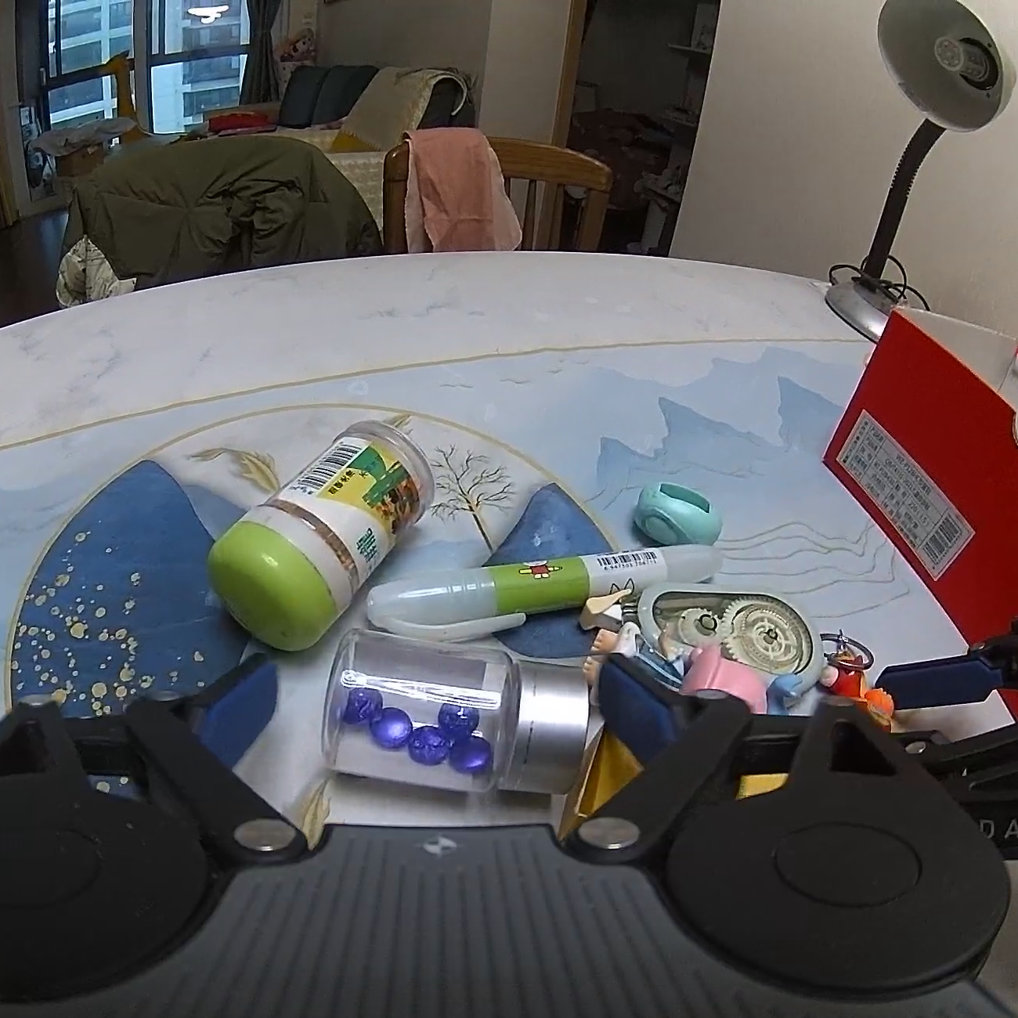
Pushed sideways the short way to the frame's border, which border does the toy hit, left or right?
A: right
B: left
A
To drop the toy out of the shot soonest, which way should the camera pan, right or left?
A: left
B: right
A
